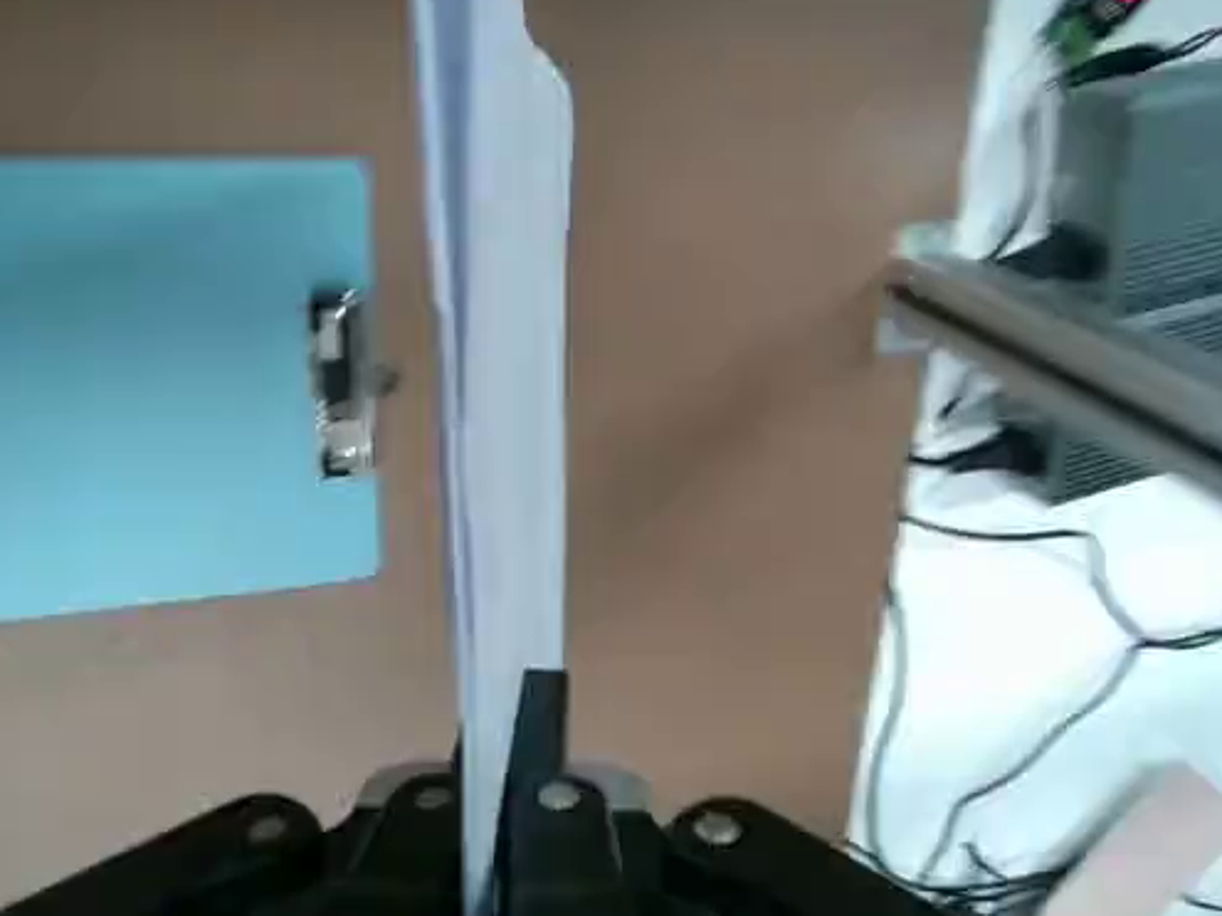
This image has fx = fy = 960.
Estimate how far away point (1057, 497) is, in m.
0.564
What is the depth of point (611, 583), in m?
0.559
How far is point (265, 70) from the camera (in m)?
0.402
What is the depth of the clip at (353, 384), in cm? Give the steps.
Actual span ≈ 9.4 cm
Edge pixels: (344, 288), (363, 472)
Span in the image = √((363 - 344)² + (472 - 288)²) = 185 px
Distance from the camera = focal length × actual span / span in the image = 960 × 9.4 / 185 = 48.8 cm
